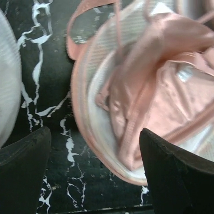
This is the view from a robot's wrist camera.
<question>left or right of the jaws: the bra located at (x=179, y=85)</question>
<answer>Right.</answer>
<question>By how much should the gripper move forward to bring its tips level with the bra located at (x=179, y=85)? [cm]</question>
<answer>6.8 cm.</answer>
